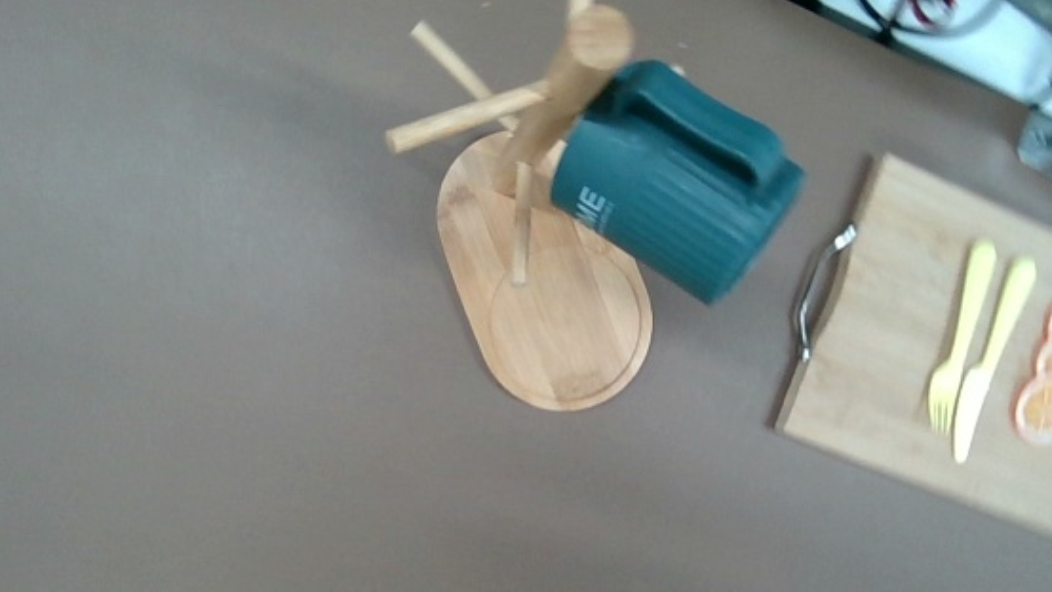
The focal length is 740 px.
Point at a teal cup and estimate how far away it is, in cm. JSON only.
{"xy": [683, 181], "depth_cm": 32.8}
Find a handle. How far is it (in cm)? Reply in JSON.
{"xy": [1018, 286], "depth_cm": 61.3}
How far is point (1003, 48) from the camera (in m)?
0.620
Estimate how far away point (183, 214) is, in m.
0.534
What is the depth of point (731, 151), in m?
0.315
